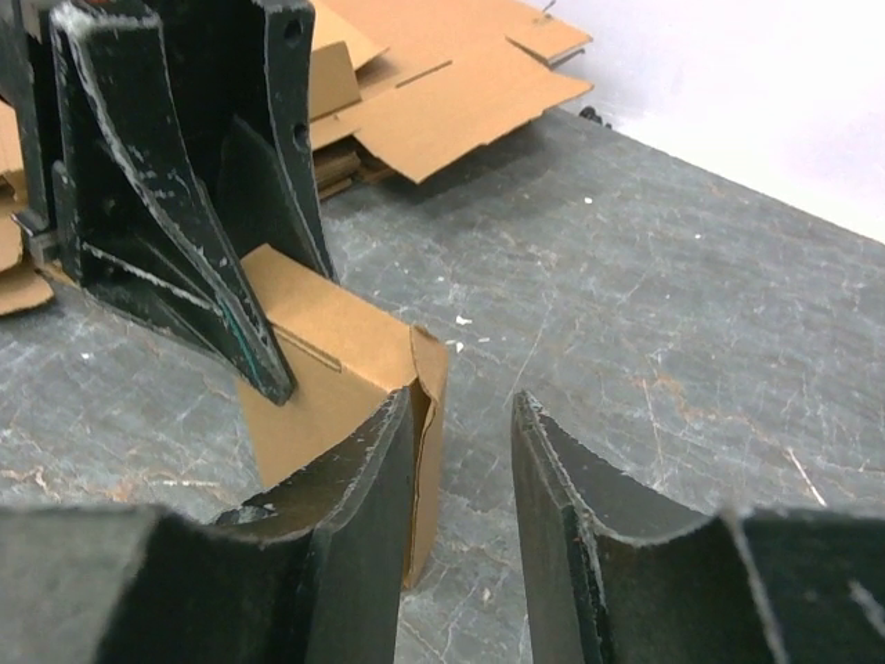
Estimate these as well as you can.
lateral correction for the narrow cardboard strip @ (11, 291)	left
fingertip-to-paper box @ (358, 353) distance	4.8 cm
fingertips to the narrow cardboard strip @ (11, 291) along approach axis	17.3 cm
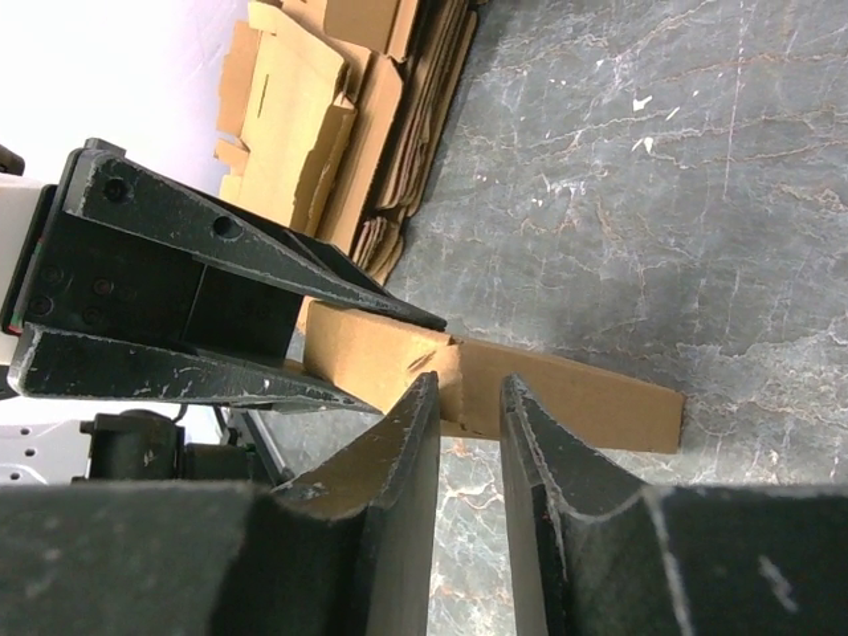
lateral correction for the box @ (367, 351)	left
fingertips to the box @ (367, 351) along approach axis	2.6 cm
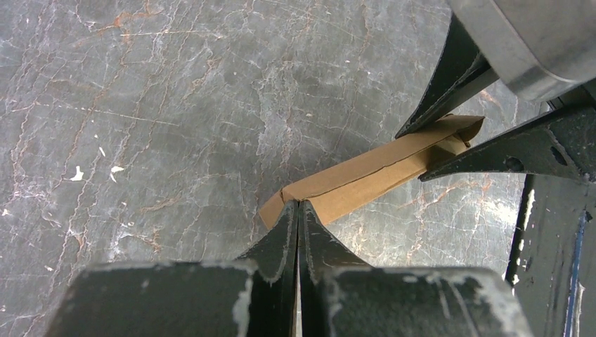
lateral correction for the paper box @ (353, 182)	right
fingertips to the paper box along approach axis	1.9 cm
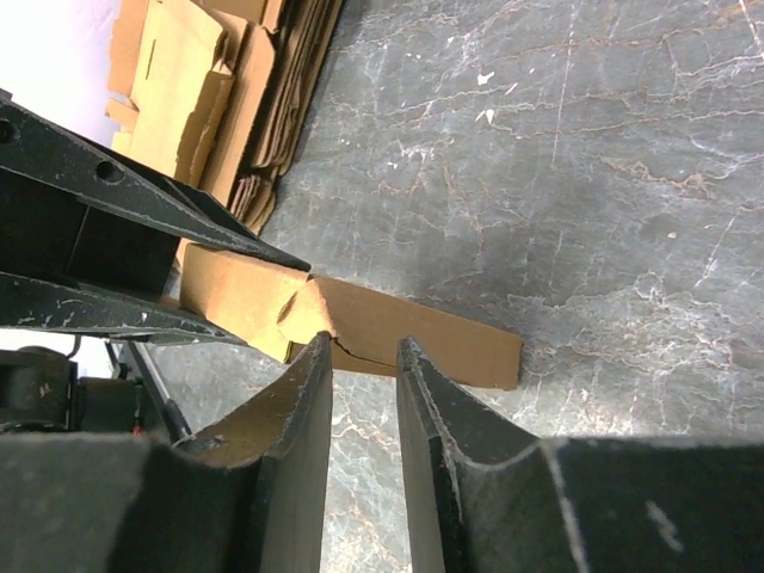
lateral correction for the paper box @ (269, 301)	left
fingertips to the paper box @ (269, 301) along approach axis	2.0 cm
